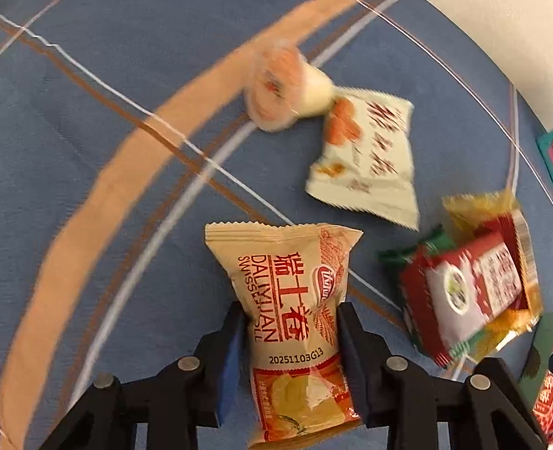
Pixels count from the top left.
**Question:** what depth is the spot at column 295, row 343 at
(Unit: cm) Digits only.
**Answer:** 9.3

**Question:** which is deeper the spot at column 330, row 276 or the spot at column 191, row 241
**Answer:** spot at column 191, row 241

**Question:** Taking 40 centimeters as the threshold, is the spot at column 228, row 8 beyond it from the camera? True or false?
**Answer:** false

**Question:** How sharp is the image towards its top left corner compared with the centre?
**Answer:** The top left corner appears somewhat blurrier than the centre.

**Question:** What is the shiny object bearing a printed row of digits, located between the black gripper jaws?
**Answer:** A wrapped snack packet

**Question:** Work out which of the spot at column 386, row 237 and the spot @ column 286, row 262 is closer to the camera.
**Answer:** spot @ column 286, row 262

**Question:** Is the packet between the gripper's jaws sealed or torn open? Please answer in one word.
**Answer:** Sealed

